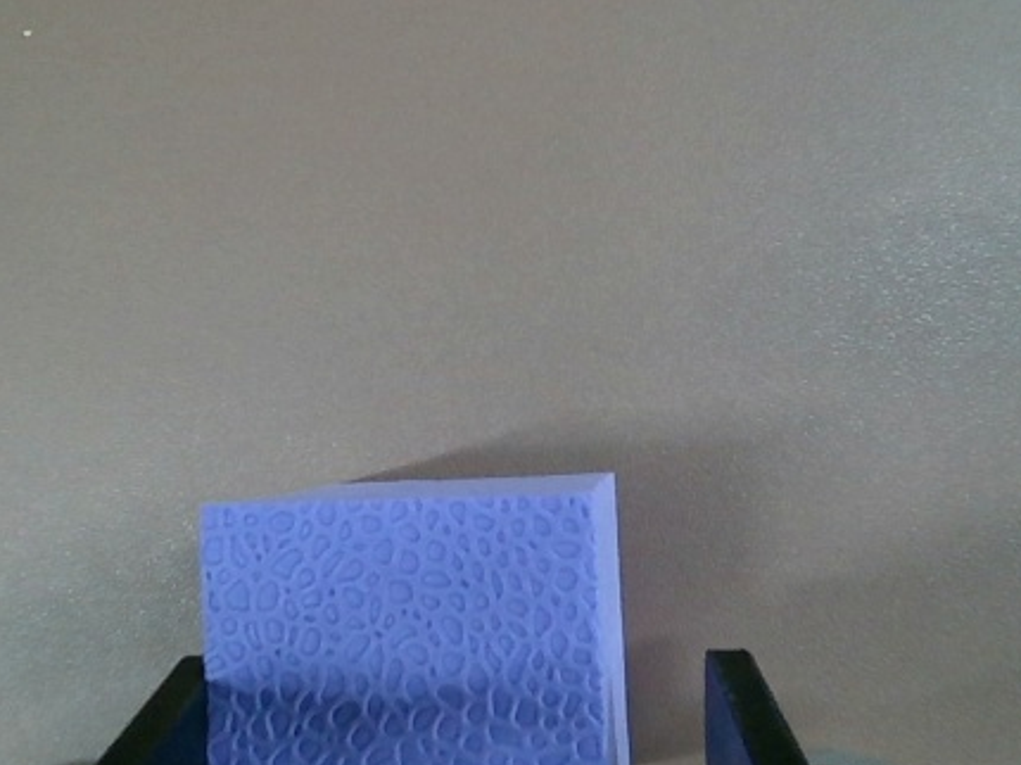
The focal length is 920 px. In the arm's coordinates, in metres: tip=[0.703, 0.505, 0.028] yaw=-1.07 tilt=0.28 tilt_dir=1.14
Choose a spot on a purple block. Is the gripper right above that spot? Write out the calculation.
Purple block: pixel (409, 685)
Spot straight below the gripper: (467, 678)
Error right in the image: about -0.001 m
Error up in the image: about 0.007 m
Image right, in the arm's axes = (cos(yaw), sin(yaw)) = (cos(-1.07), sin(-1.07)) = (0.480, -0.877)
Image up, in the arm's axes = (-sin(yaw), cos(yaw)) = (0.877, 0.480)
Move = error right * image right + error up * image up = -0.001 * (0.480, -0.877) + 0.007 * (0.877, 0.480) = (0.006, 0.004) m
New position = tip + move = (0.703, 0.505) + (0.006, 0.004) = (0.709, 0.509) m
Distance to move = sqrt(0.006^2 + 0.004^2) = 0.007 m
Lined up (within 0.02 m)? 0.007 < 0.02, so yes
